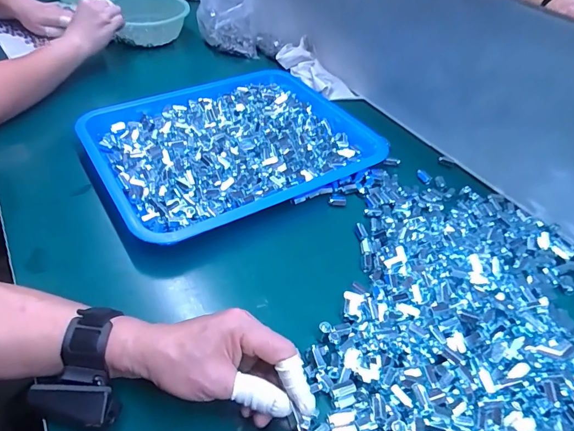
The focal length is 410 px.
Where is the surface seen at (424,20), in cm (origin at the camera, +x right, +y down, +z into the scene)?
(19.8, -28.5, 62.7)

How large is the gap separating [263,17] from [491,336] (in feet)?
2.407

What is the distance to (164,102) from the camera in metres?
0.641

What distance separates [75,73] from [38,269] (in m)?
0.451

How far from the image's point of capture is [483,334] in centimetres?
41.2

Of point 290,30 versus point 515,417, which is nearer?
point 515,417

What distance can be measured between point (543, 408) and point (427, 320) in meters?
0.109

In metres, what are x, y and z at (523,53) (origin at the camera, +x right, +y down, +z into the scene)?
(0.299, -0.207, 0.561)

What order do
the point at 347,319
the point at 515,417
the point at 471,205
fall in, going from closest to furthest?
the point at 515,417 < the point at 347,319 < the point at 471,205

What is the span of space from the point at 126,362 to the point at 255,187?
0.288 meters

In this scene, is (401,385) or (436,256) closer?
(401,385)

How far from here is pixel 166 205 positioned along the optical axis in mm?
494

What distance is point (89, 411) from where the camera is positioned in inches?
11.65

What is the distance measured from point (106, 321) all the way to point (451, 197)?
1.532ft

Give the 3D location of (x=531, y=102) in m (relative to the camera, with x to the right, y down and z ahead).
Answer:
(0.317, -0.148, 0.575)

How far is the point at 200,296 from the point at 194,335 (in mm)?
132

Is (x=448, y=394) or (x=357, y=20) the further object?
(x=357, y=20)

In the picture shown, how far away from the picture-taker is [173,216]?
478mm

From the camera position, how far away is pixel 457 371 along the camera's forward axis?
0.389m

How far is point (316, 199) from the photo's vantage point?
559 mm

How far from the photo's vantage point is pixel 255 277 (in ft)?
1.521

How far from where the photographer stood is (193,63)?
2.788 ft

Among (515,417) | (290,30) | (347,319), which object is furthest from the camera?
(290,30)
